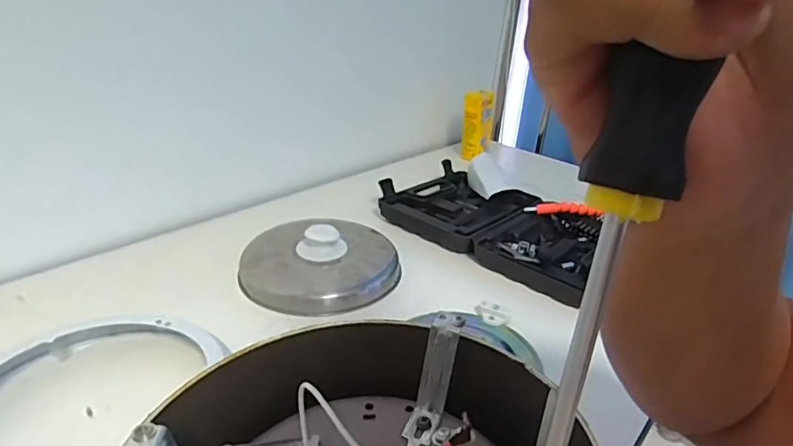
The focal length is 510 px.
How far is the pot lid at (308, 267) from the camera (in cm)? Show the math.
Endpoints: (238, 267), (401, 267)
Real span ≈ 19.2 cm
Span in pixels = 401 − 238 = 163 px
Distance from the camera = focal length × real span / span in pixels = 510 × 19.2 / 163 = 60.1 cm
